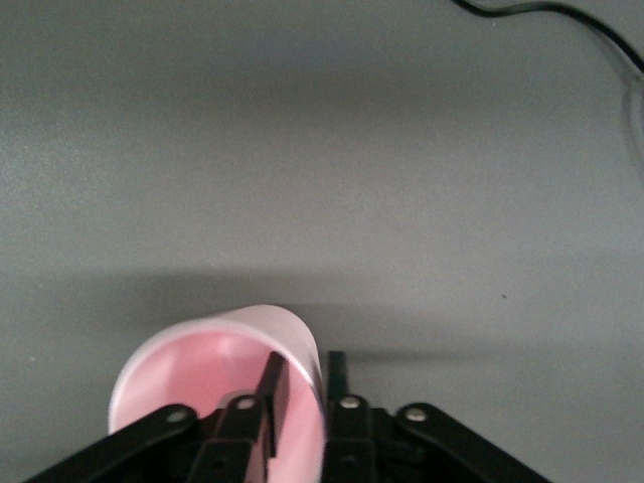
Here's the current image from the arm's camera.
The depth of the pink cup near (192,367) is 7.2 in.
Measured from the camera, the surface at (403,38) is 8.3 in away.
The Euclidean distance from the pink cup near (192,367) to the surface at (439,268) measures 5.5 in.
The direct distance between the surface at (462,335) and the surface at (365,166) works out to 4.4 in.
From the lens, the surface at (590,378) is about 9.1 in away.
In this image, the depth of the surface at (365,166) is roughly 8.5 in.
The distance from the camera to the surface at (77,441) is 8.5 in.
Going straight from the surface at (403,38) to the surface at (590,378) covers 8.9 in.
